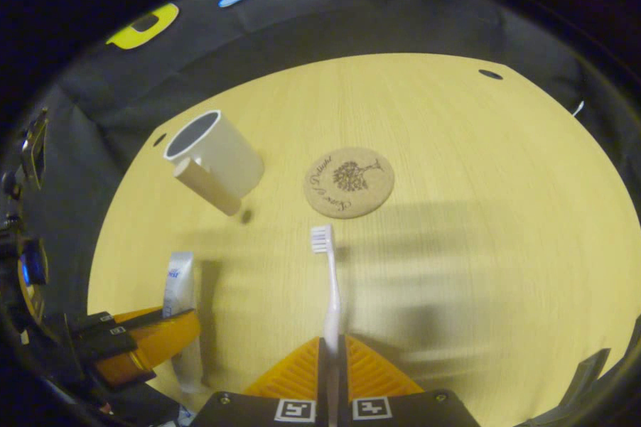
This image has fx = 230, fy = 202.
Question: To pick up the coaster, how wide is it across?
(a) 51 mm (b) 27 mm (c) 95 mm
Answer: c

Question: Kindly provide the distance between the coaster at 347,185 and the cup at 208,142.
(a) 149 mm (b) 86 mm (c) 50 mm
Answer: a

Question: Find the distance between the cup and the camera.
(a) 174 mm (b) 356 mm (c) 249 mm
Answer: a

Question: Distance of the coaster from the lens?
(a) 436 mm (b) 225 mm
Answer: b

